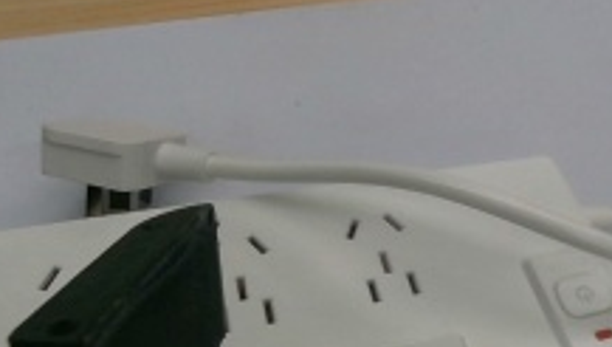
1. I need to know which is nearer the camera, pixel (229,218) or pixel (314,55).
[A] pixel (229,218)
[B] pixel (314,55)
[A] pixel (229,218)
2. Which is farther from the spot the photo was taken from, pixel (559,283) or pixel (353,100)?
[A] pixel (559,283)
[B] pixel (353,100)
[B] pixel (353,100)
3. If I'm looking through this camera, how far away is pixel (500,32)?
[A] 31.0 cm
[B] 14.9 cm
[A] 31.0 cm
